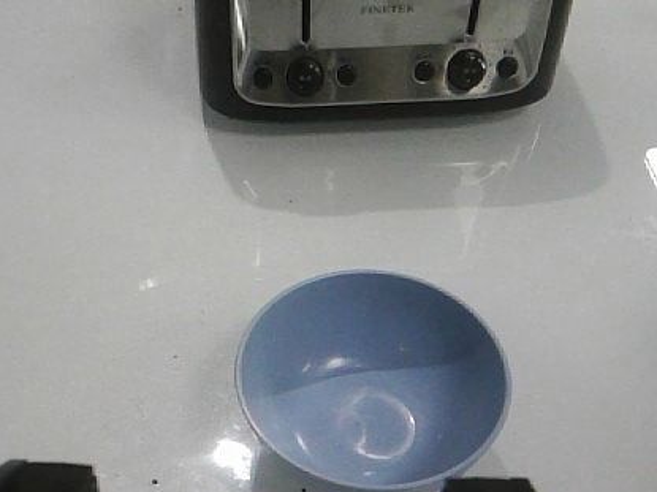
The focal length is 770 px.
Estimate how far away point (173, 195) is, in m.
0.548
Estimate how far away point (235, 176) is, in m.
0.559
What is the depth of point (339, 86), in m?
0.555
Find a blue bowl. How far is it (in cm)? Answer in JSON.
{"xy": [374, 380], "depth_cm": 43.7}
